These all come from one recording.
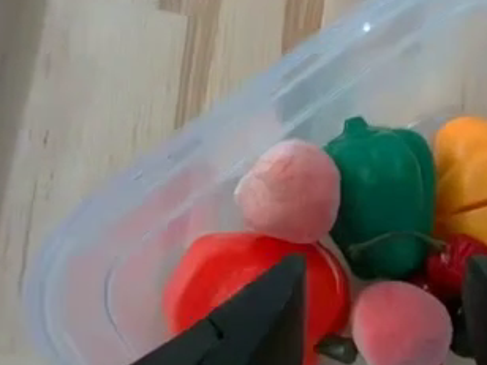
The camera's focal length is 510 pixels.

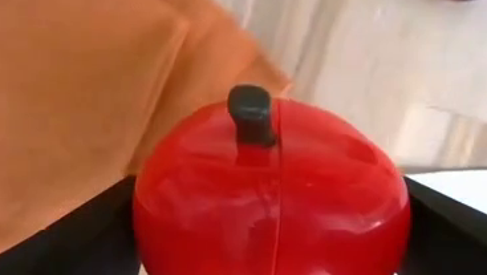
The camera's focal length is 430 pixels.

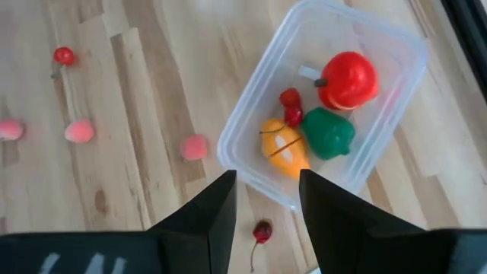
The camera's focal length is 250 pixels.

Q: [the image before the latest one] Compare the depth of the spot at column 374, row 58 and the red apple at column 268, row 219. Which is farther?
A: The spot at column 374, row 58
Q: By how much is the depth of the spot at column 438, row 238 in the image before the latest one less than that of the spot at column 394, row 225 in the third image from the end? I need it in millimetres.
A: 84 mm
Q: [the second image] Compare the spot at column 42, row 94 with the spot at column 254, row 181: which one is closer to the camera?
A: The spot at column 254, row 181
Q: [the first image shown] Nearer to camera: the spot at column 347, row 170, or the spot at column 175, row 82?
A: The spot at column 347, row 170
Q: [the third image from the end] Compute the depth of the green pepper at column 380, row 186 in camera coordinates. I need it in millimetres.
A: 165 mm
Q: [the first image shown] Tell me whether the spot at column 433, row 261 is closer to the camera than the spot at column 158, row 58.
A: Yes
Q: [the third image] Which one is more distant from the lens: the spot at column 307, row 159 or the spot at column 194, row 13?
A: The spot at column 194, row 13
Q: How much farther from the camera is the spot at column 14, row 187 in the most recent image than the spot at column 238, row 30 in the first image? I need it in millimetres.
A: 128 mm
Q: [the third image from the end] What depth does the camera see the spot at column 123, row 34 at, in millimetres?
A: 232 mm
